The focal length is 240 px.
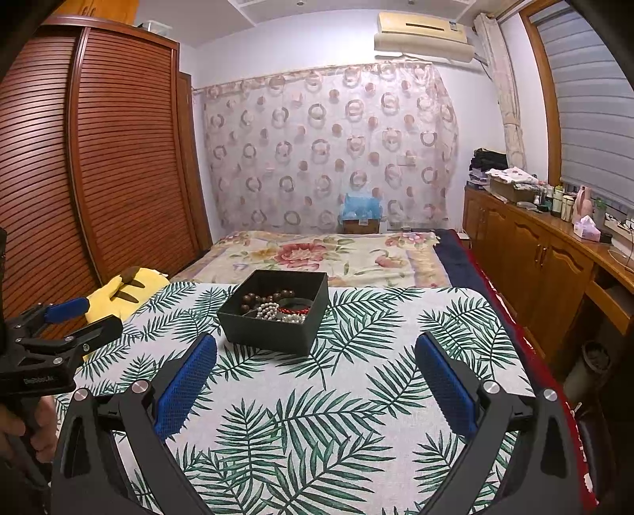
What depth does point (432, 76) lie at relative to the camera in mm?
1436

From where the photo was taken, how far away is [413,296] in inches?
15.32

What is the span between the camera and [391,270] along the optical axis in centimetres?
106.9

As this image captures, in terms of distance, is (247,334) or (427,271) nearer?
(247,334)

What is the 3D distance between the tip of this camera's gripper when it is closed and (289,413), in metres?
0.158

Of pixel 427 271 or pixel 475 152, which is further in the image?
pixel 475 152

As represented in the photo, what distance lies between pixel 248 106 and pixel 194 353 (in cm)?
234.6

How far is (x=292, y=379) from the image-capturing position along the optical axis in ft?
0.889

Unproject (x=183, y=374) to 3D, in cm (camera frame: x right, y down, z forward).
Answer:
(-5.1, 4.2, 7.9)

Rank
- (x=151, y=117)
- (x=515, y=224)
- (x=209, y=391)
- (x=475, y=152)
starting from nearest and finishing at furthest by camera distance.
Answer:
1. (x=209, y=391)
2. (x=151, y=117)
3. (x=515, y=224)
4. (x=475, y=152)

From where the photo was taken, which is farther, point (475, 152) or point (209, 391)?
point (475, 152)

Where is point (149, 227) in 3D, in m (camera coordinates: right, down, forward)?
(-0.816, -0.196, 0.988)

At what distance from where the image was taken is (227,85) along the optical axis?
1.718 m

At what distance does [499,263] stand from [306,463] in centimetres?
179.2

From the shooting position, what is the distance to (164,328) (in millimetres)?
370

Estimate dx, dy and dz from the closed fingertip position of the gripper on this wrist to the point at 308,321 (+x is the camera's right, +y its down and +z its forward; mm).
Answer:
(-10, 31, 170)

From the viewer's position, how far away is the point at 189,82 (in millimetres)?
1627

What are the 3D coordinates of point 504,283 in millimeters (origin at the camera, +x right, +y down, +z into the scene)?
(1293, 109, 1302)

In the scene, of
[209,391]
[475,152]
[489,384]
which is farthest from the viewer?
[475,152]

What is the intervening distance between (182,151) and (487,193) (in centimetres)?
216.5

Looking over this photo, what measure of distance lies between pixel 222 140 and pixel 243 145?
233 mm

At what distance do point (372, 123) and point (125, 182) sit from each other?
1844mm

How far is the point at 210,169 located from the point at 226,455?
2443 millimetres

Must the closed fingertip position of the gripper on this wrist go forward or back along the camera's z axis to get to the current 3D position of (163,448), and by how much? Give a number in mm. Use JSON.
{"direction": "back", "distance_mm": 87}

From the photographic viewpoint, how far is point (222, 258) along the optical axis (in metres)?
1.232

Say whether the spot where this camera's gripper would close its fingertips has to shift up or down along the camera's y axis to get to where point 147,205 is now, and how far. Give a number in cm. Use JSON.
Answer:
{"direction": "up", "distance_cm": 33.9}

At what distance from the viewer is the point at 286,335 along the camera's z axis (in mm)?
293
